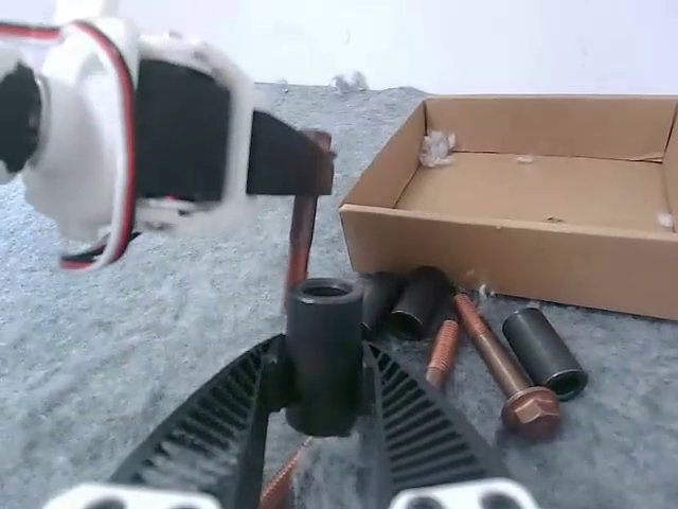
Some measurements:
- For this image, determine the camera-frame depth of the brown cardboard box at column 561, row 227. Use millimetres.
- 190 mm from the camera.
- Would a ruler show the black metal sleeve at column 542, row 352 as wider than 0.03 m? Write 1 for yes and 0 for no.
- 0
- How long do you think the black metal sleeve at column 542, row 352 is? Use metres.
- I'd put the black metal sleeve at column 542, row 352 at 0.038 m.
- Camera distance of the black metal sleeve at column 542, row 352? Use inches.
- Roughly 7.2 in.
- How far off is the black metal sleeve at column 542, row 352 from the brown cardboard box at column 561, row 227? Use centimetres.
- Around 5.0 cm.
